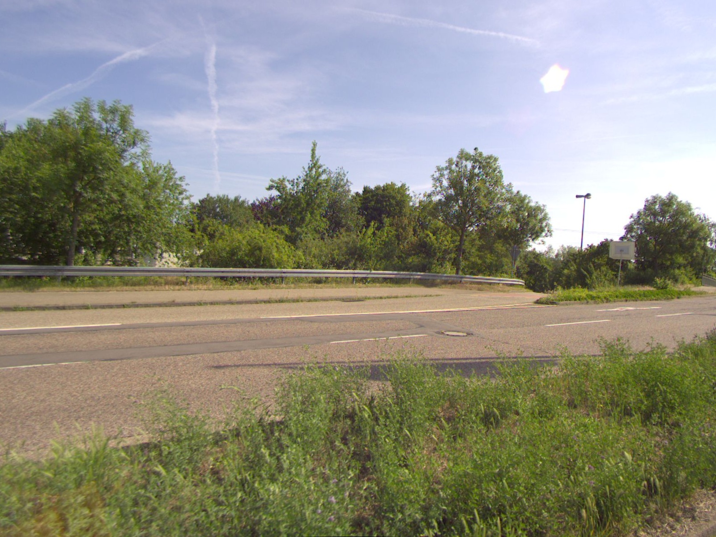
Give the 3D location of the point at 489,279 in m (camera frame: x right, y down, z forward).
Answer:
(8.44, 0.65, 28.28)

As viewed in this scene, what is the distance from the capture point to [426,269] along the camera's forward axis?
2706 centimetres

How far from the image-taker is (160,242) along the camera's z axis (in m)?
19.9

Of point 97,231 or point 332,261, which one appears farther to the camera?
point 332,261

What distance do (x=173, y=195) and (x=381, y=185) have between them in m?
51.0

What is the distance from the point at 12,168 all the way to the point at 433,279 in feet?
66.8

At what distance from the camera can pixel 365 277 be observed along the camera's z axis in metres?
22.1

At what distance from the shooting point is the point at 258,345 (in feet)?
21.7

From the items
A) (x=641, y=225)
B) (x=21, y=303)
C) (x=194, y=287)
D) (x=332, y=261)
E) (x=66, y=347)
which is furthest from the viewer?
(x=641, y=225)

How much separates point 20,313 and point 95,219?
976cm

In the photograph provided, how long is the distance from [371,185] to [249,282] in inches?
2289

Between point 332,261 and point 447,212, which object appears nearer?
point 332,261

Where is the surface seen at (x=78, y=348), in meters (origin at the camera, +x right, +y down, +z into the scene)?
(-3.81, 1.05, 5.97)

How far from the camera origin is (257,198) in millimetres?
43208

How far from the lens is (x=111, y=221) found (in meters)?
20.9

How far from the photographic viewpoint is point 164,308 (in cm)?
1123

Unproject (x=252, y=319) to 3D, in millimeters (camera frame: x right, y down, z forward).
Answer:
(-2312, 1072, 9595)

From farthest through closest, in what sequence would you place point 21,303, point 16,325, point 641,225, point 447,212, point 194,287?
1. point 641,225
2. point 447,212
3. point 194,287
4. point 21,303
5. point 16,325

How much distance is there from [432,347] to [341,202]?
40208mm

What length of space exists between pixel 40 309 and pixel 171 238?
33.9ft

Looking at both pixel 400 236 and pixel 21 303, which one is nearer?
pixel 21 303

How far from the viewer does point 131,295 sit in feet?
43.1

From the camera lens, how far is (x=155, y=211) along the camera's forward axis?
19.9 meters
